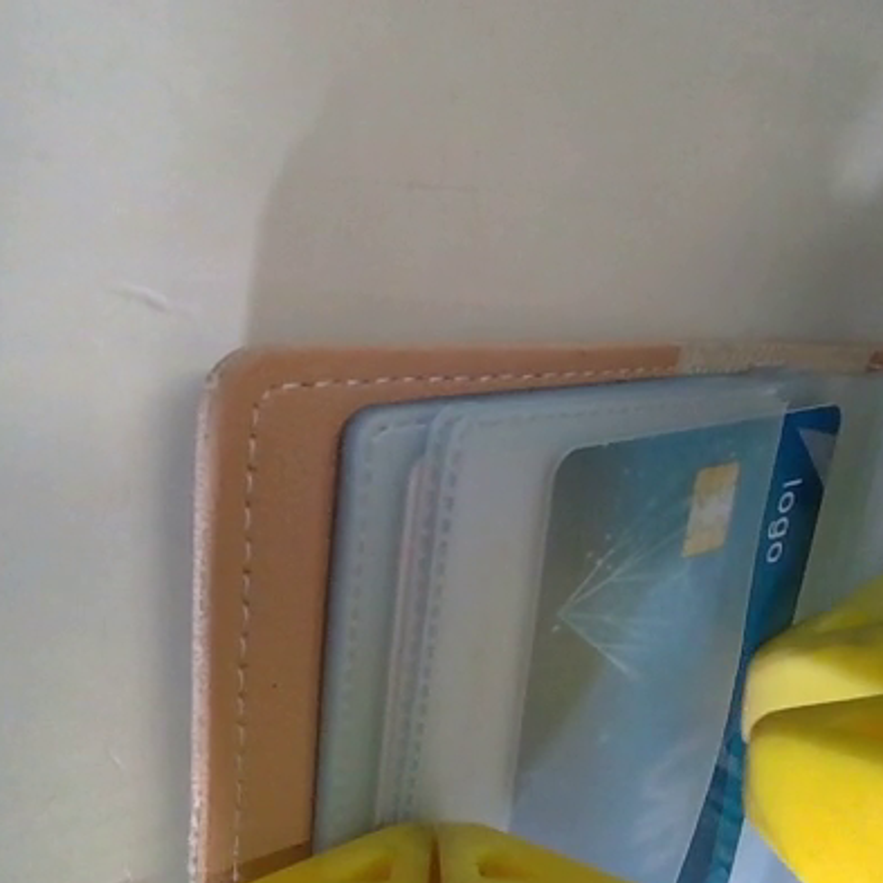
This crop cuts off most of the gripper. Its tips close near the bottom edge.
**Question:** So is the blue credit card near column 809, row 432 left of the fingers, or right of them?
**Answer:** Right

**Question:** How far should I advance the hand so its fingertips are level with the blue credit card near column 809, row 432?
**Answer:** Approximately 4.0 centimetres

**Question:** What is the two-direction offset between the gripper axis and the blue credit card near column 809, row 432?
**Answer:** Right: 4.9 centimetres, then up: 3.5 centimetres

